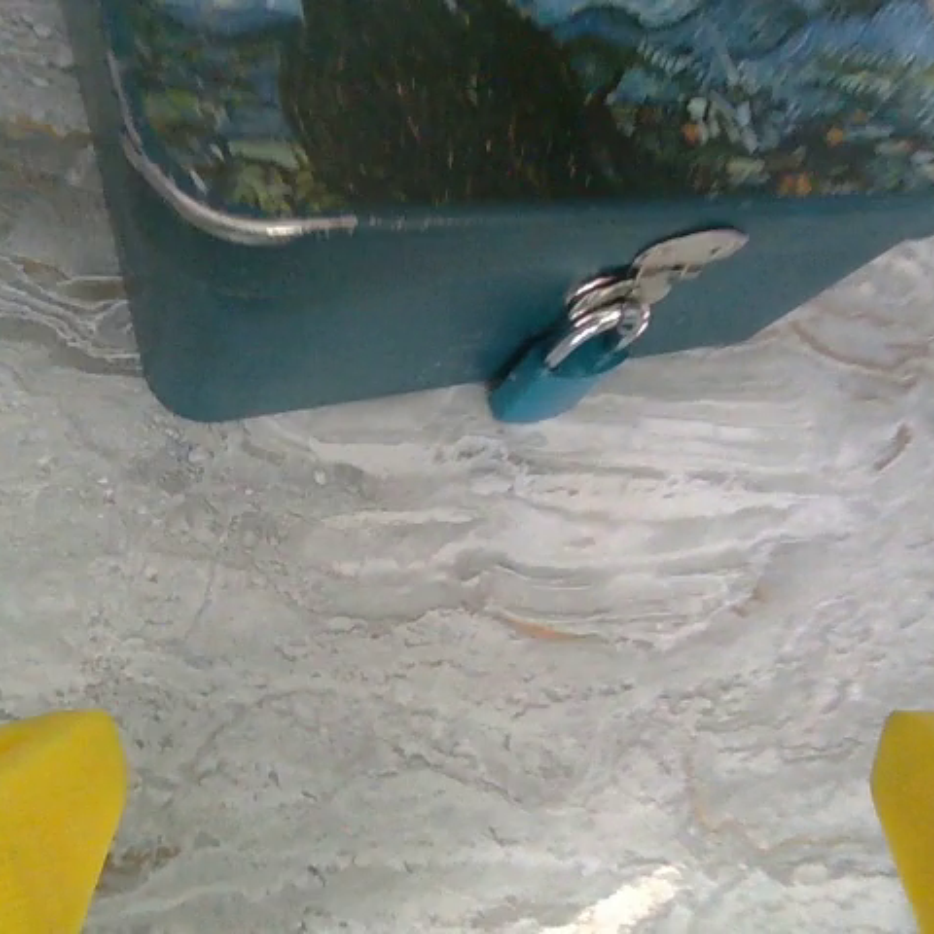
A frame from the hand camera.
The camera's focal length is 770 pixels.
Horizontally, is the small blue padlock at column 551, row 378 to the left or right of the gripper in the frame?
(1) right (2) left
(1) right
Considering only down and up in the image, which one brings the gripper closer to the small blue padlock at column 551, row 378?
(1) down (2) up
(2) up
In image coordinates, is the end effector's position right of the silver hasp at column 685, row 255?
(1) Yes (2) No
(2) No
